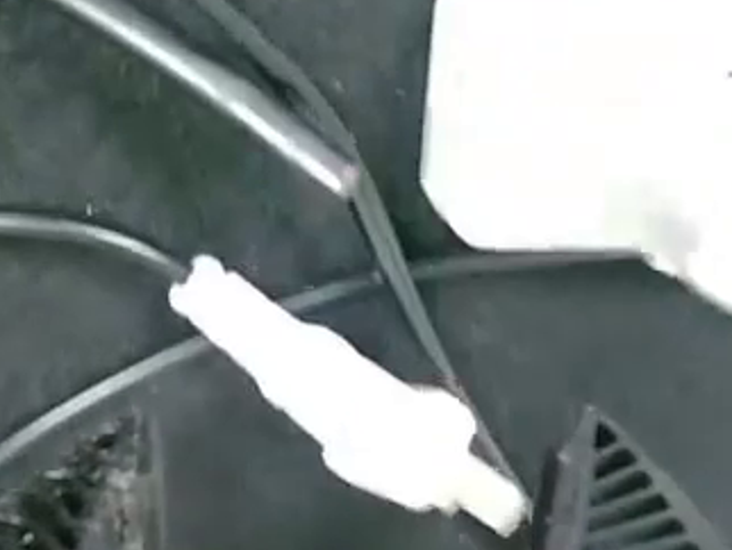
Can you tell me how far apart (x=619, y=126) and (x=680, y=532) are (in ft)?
0.175

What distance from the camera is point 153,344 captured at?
14.0 cm

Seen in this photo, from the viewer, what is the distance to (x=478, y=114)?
132 millimetres

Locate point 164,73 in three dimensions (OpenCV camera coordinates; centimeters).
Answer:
(-2.5, -2.5, 12.8)

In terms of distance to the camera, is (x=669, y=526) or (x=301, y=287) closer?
(x=669, y=526)

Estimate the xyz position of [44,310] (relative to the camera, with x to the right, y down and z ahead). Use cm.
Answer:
(-4.3, 0.5, 13.4)

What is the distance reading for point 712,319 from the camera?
16.8 cm

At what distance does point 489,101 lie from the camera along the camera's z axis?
0.431ft

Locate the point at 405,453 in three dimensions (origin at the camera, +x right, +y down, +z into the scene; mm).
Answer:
(5, 23, 132)

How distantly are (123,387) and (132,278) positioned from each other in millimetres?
16

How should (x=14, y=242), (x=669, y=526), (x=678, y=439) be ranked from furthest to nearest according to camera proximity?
(x=678, y=439)
(x=14, y=242)
(x=669, y=526)

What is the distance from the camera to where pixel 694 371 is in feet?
0.558

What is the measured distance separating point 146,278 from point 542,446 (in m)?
0.069

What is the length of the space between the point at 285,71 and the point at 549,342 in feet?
0.193

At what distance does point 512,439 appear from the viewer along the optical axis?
0.539 feet

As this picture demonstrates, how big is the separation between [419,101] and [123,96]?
39mm

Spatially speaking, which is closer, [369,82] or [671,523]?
[671,523]

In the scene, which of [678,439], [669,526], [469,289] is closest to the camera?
[669,526]

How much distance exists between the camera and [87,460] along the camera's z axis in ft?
0.386

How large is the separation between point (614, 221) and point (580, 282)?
19 mm

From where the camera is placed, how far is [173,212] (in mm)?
135

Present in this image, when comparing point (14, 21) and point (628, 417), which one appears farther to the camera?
point (628, 417)

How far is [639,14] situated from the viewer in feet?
0.439
